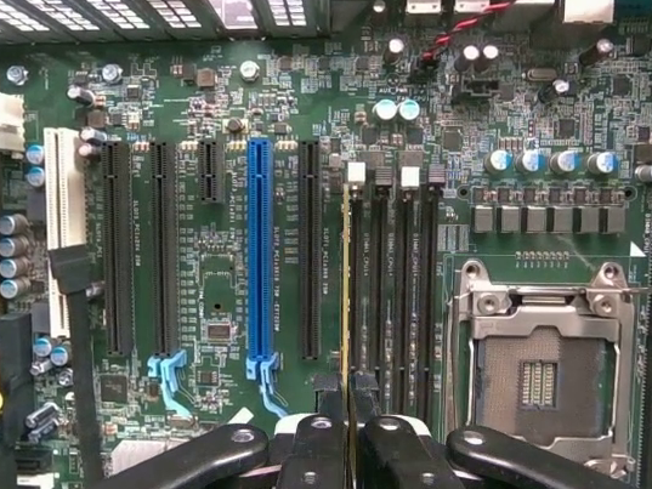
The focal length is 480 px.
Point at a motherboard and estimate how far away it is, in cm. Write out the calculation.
Pixel: (296, 211)
Edges: (6, 261), (651, 246)
Apparent size = sqrt((651 - 6)^2 + (261 - 246)^2) = 645 px
Physical size: about 27.0 cm
Distance = focal length * physical size / apparent size = 480 * 27.0 / 645 = 20.1 cm
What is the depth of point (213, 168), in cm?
19.3
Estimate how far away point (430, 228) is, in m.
0.198
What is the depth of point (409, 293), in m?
0.200
